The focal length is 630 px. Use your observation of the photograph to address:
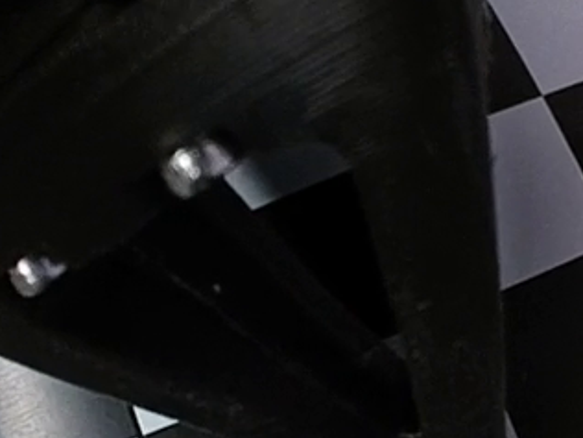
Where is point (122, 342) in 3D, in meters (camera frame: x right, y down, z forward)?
(-0.018, 0.013, 0.064)

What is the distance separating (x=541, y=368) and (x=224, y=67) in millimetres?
86

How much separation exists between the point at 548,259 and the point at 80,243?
8.4 centimetres

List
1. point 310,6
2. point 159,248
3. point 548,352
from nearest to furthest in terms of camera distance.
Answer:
point 310,6, point 159,248, point 548,352

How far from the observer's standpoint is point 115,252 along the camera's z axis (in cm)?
7.1

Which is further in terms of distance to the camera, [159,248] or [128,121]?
[159,248]

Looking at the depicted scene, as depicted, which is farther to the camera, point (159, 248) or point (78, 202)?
point (159, 248)

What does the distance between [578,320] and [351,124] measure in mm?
80

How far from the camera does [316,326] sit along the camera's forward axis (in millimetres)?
85

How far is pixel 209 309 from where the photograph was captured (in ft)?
0.24

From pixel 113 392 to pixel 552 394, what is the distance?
7.4cm

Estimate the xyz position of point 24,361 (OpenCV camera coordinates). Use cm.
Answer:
(-2.9, 1.4, 6.2)

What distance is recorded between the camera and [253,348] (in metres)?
0.07

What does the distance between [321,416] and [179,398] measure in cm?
1.7

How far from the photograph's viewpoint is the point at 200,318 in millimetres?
72

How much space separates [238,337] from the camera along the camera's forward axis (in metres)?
0.07

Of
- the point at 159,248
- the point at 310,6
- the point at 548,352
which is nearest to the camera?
the point at 310,6

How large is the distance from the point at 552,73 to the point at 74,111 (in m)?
0.10

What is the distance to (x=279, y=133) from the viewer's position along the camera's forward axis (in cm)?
4.2

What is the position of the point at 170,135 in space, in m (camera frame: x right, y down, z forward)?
(-0.008, -0.006, 0.043)

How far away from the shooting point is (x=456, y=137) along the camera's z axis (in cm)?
4.2

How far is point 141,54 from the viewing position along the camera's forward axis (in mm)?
39

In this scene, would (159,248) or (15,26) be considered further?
(159,248)
